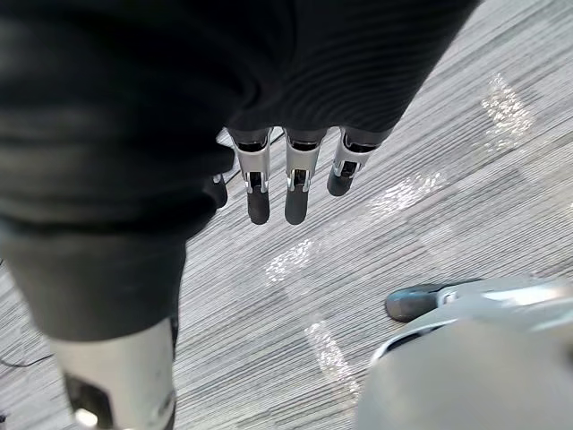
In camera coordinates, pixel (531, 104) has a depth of 19 inches.
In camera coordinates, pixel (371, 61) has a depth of 2 inches.
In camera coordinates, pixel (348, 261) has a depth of 22 inches.
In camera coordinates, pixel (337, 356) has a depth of 22 inches.
